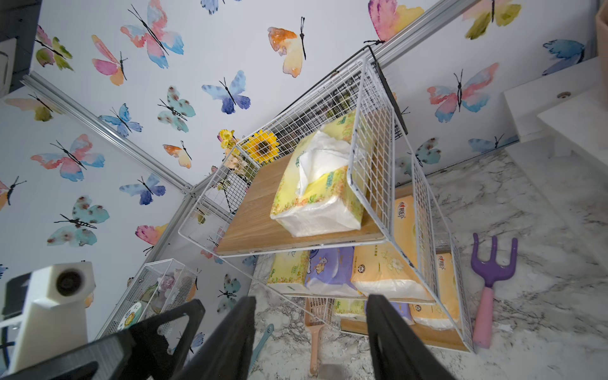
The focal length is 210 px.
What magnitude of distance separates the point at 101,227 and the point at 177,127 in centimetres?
37.4

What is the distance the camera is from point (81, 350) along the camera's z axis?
0.503 ft

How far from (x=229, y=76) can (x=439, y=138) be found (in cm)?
61.4

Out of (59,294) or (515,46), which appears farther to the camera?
(515,46)

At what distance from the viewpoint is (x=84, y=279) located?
185mm

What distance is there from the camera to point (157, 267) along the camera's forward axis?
25.58 inches

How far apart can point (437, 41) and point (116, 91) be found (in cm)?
87.0

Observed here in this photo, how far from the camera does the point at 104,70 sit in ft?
1.950

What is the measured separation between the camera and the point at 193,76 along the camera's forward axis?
58.4cm

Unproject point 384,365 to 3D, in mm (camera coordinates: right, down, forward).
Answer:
(30, 62, 80)

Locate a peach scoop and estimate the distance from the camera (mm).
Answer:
(314,339), 581 mm

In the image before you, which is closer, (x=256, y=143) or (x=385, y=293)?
(x=385, y=293)

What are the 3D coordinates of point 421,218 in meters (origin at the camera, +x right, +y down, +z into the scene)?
(0.166, 0.040, 0.303)

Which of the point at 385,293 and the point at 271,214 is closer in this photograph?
the point at 271,214

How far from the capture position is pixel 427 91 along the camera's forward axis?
54.0 centimetres

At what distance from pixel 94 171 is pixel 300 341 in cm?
82.2

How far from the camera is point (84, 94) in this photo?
25.55 inches

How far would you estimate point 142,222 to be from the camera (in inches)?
29.54
